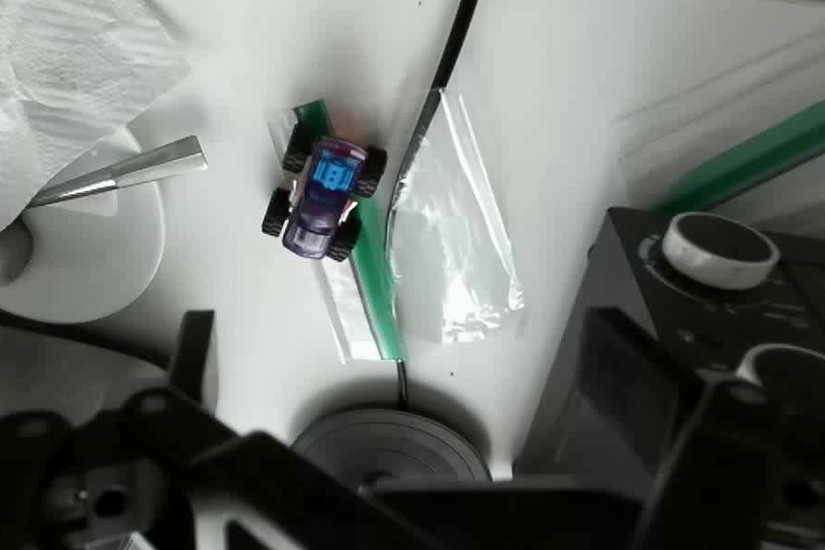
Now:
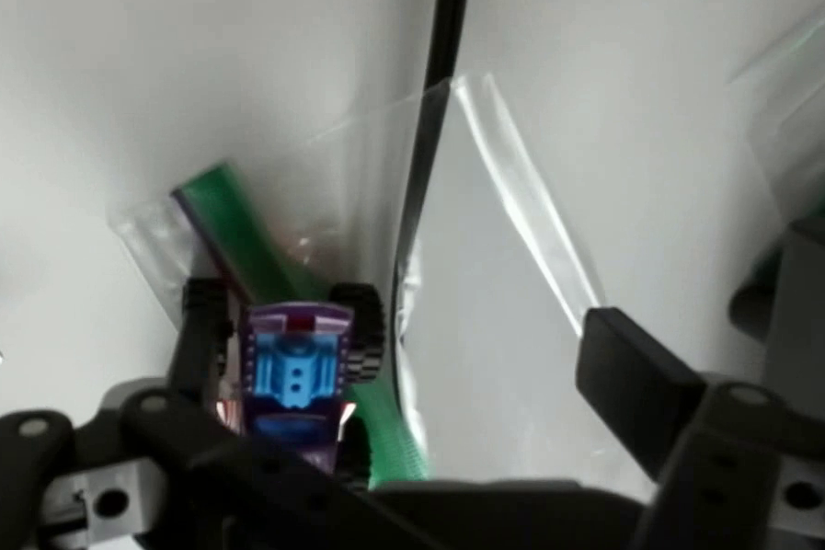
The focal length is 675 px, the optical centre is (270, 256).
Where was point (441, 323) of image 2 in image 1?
[421, 209]
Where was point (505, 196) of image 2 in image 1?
[468, 152]
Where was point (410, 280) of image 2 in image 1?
[409, 183]
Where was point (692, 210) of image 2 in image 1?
[575, 186]
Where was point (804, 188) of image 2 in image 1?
[647, 191]
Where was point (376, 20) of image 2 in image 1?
[419, 49]
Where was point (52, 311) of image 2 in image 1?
[233, 151]
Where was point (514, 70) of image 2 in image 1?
[486, 89]
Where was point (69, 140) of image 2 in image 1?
[261, 73]
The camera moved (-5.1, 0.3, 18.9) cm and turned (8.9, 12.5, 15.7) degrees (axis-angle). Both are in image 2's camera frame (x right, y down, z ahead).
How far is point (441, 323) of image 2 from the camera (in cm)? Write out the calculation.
Same point in image 1: (421, 209)
Lens distortion: small
With the camera's turn undone = (421, 209) rotated by (-8.9, -12.5, -15.7) degrees = (269, 295)
Disparity in x = 269 - 441 = -172 px
Pixels from centre = 269 - 270 = -1 px
Depth = (focal length * move right - pixels from centre * move ahead) / disparity = (675 * (-5.1) - (-1) * 18.9) / (-172) = (-3442.5 - (-18.9)) / (-172) = -3423.6 / (-172) = 19.9 cm
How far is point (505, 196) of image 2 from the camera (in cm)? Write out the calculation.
Same point in image 1: (468, 152)
Lens distortion: small
With the camera's turn undone = (468, 152) rotated by (-8.9, -12.5, -15.7) degrees = (296, 231)
Disparity in x = 296 - 505 = -209 px
Pixels from centre = 296 - 270 = 26 px
Depth = (focal length * move right - pixels from centre * move ahead) / disparity = (675 * (-5.1) - 26 * 18.9) / (-209) = (-3442.5 - 491.4) / (-209) = -3933.9 / (-209) = 18.8 cm
